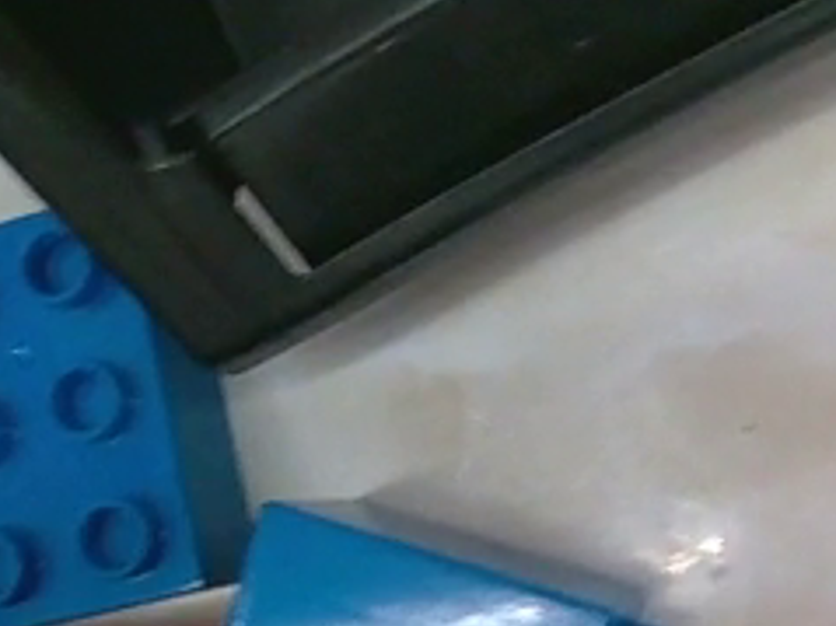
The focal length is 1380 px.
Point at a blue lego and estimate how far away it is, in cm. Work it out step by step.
Position in the image: (82, 470)
Edge pixels: (28, 217), (111, 607)
Size in pixels = √((111 − 28)² + (607 − 217)²) = 399 px
Physical size ≈ 4.6 cm
Distance from the camera = focal length × physical size ÷ size in pixels = 1380 × 4.6 ÷ 399 = 15.9 cm
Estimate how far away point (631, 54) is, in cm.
13.4
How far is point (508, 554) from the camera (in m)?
0.169
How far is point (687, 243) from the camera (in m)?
0.167
